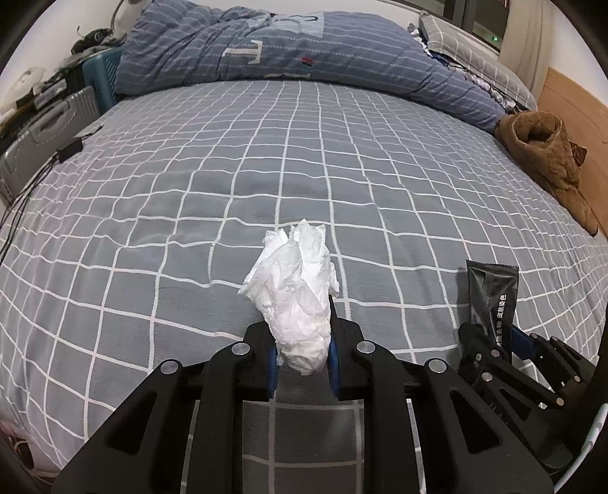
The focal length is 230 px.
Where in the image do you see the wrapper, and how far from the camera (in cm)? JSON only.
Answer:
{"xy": [491, 296], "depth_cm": 14.6}

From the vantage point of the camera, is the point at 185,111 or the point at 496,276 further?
the point at 185,111

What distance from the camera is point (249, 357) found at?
0.240 ft

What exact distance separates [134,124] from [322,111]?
1.387 feet

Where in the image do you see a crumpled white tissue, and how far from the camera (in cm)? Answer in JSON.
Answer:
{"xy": [296, 296], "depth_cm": 8.1}

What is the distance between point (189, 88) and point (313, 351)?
2.668 ft

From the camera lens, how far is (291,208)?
0.212 m

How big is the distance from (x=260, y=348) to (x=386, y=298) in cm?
11.6

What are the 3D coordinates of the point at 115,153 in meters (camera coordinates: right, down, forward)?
(-0.321, -0.166, 0.281)

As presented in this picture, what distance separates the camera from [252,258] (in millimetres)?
170

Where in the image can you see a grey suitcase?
(41, 129)

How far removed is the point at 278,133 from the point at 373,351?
33.0 centimetres

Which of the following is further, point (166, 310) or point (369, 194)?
point (369, 194)

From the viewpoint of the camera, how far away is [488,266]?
16.2 cm

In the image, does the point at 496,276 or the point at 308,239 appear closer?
the point at 308,239

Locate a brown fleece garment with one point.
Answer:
[548, 160]

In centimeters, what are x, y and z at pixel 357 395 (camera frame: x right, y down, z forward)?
(1.8, 4.8, 6.4)

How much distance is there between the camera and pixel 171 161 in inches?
10.04

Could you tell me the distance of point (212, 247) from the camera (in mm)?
175

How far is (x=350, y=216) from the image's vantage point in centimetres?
21.3

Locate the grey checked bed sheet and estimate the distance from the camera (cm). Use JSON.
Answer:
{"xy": [265, 160], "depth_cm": 26.3}

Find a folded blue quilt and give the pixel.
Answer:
(289, 46)

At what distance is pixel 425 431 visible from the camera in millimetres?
48
